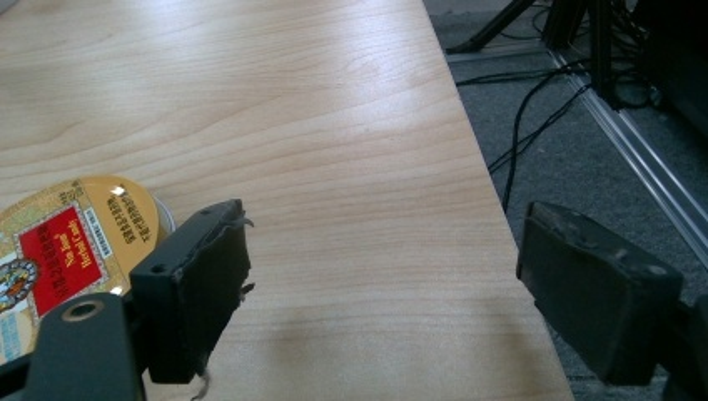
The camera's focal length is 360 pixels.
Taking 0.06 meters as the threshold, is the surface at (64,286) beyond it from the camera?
yes
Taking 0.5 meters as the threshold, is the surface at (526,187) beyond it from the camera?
yes
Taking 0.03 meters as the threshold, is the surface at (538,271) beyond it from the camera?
yes
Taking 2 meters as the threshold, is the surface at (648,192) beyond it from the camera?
no
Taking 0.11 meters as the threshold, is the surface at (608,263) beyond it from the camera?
no
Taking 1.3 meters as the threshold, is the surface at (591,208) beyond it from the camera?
no
